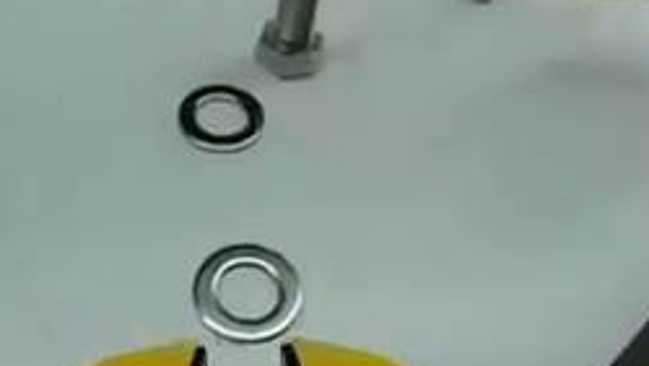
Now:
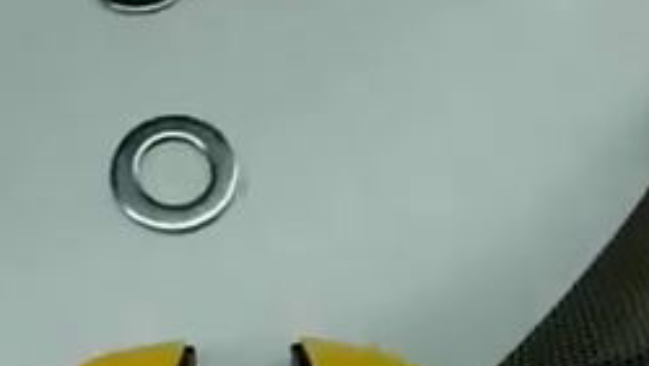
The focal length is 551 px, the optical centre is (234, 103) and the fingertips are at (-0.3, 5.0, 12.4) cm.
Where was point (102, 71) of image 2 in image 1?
[183, 200]
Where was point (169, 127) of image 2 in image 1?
[245, 254]
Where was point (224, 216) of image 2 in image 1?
[288, 331]
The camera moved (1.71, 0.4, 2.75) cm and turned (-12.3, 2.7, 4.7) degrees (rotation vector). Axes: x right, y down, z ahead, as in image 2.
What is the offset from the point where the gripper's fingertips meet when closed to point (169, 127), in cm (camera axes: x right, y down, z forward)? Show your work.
Match in image 1: (245, 254)
Lens distortion: small
Corrected for the turn = (245, 254) rotated by (12.3, -2.7, -4.7) degrees = (226, 132)
Parallax in x = 226 - 169 = 57 px
Pixels from centre = 226 - 234 = -8 px
Depth = (focal length * move right - pixels from centre * move ahead) / parallax = (551 * 1.71 - (-8) * 2.75) / 57 = (942.21 - (-22)) / 57 = 964.21 / 57 = 16.9 cm
Right of the camera = (x - centre x) * depth / focal length = (169 - 234) * 16.9 / 551 = -2.0 cm
Down from the camera = (y - centre y) * depth / focal length = (127 - 103) * 16.9 / 551 = 0.7 cm
From the fingertips = (right, down, depth) - fingertips = (-2.0, 0.7, 16.9) - (-0.3, 5.0, 12.4) = (-1.7, -4.3, 4.5) cm
Between the fingers? no
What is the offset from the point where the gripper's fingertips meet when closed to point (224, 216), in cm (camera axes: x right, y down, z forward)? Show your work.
Match in image 1: (288, 331)
Lens distortion: too large to triangulate
Depth by eye ≈ 15.5 cm
Right of the camera = (x - centre x) * depth / focal length = (224 - 234) * 15.5 / 551 = -0.3 cm
Down from the camera = (y - centre y) * depth / focal length = (216 - 103) * 15.5 / 551 = 3.2 cm
From the fingertips = (right, down, depth) - fingertips = (-0.3, 3.2, 15.5) - (-0.3, 5.0, 12.4) = (0.0, -1.8, 3.1) cm
Between the fingers? no
